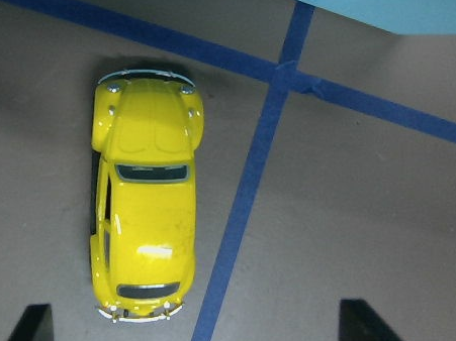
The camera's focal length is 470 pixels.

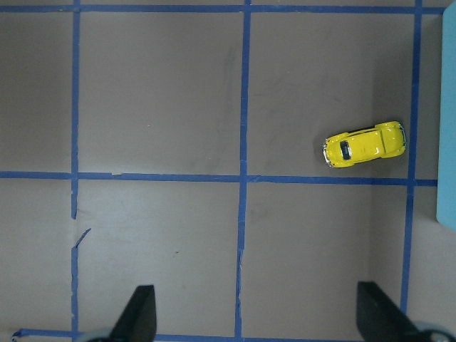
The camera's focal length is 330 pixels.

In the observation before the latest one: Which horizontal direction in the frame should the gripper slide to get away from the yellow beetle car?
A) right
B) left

A

